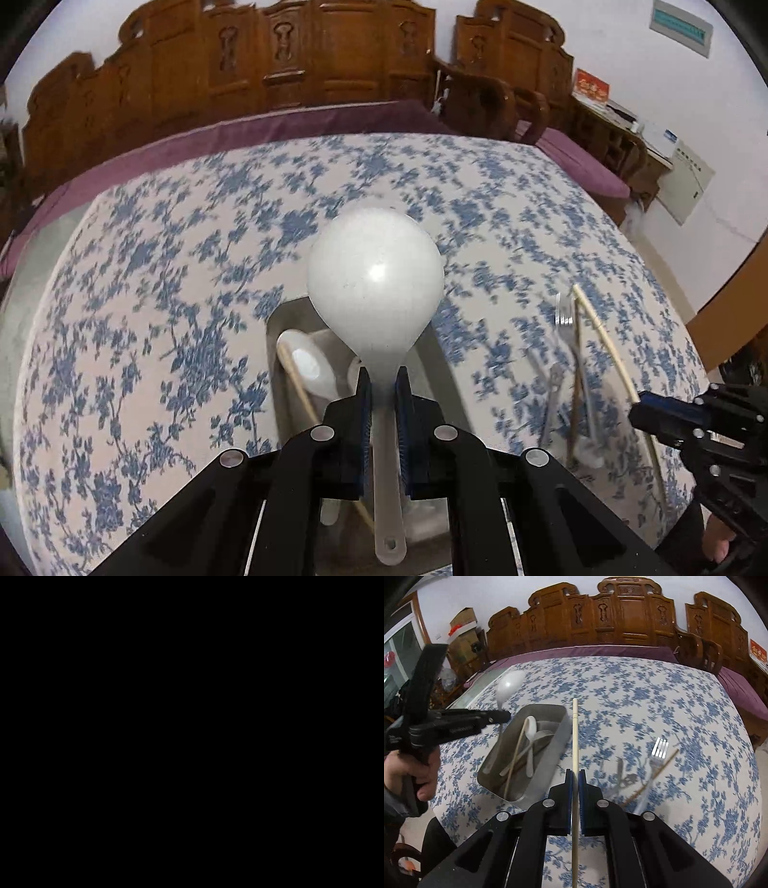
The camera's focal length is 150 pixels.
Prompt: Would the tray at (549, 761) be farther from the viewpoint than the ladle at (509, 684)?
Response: Yep.

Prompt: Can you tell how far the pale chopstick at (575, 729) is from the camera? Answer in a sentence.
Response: As far as I can tell, the pale chopstick at (575, 729) is 14.5 cm from the camera.

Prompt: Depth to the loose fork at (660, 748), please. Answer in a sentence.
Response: Seen from the camera, the loose fork at (660, 748) lies at a depth of 24.9 cm.

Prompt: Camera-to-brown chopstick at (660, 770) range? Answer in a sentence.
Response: Relative to the camera, the brown chopstick at (660, 770) sits at a depth of 22.3 cm.

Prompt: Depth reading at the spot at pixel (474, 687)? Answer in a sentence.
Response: Looking through the camera, the spot at pixel (474, 687) is about 72.2 cm away.

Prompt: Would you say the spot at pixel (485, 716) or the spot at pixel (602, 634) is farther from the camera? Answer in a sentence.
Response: Looking at the spot at pixel (485, 716) and the spot at pixel (602, 634), the one further back is the spot at pixel (602, 634).

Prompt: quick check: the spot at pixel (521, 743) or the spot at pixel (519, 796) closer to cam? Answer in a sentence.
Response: Looking at the spot at pixel (521, 743) and the spot at pixel (519, 796), the camera sits closer to the spot at pixel (519, 796).

